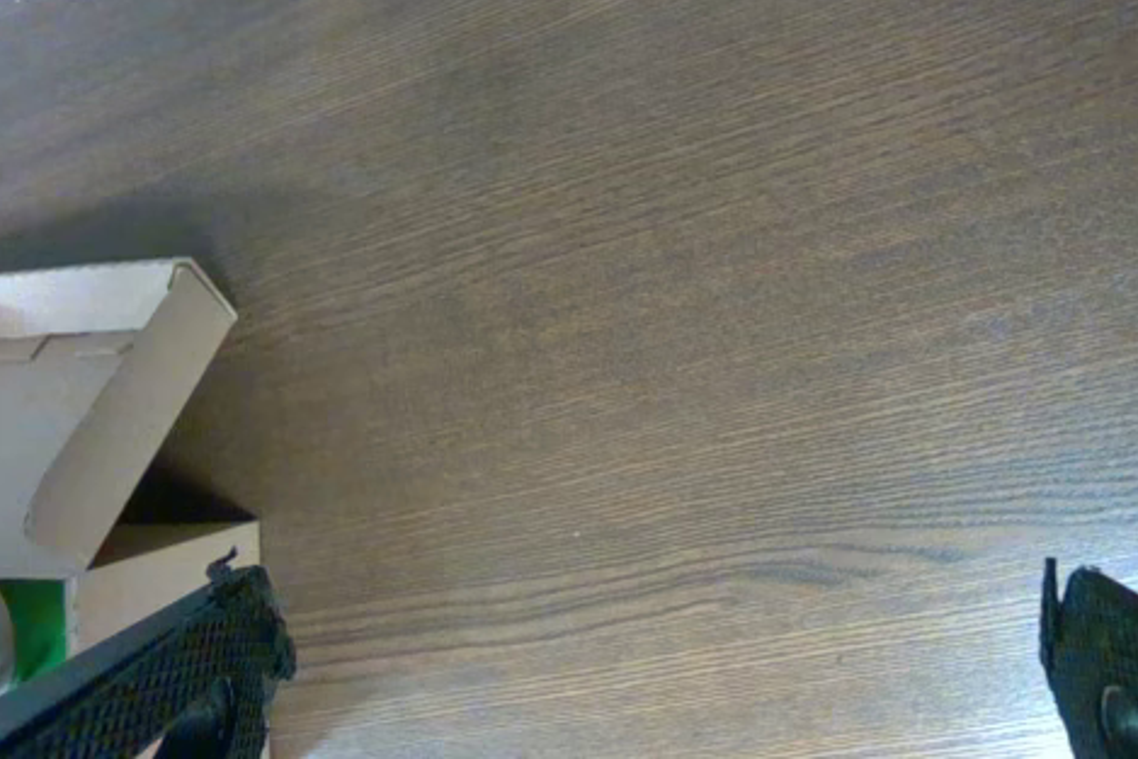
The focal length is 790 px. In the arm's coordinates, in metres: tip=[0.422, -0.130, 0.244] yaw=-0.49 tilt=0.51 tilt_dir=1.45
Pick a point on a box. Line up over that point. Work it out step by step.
Box: at (54, 357)
Going straight down, the gripper lands at: (788, 425)
Gap right in the picture ≈ -0.363 m
Gap up in the picture ≈ 0.028 m
Picture right, in the arm's axes = (cos(yaw), sin(yaw)) = (cos(-0.49), sin(-0.49)) = (0.882, -0.471)
Picture up, in the arm's axes = (-sin(yaw), cos(yaw)) = (0.471, 0.882)
Move = gap right × picture right + gap up × picture up = -0.363 × (0.882, -0.471) + 0.028 × (0.471, 0.882) = (-0.307, 0.196) m
Target = tip + move = (0.422, -0.130) + (-0.307, 0.196) = (0.115, 0.066) m
Distance to move = √((-0.307)² + 0.196²) = 0.364 m
Lined up already (within 0.02 m)? 0.364 ≥ 0.02, so no
